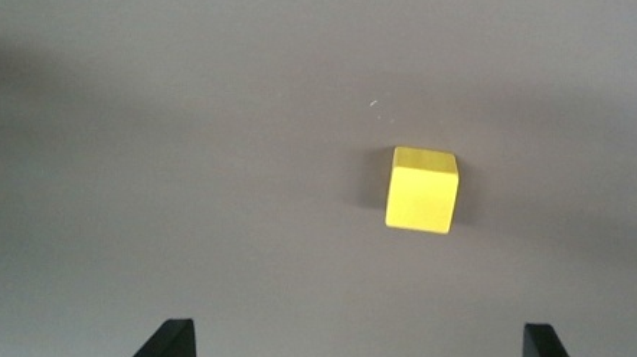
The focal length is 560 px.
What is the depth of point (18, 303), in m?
0.510
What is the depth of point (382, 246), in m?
0.486
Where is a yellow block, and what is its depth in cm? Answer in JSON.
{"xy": [424, 174], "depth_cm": 41.1}
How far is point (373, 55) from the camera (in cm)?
43.7
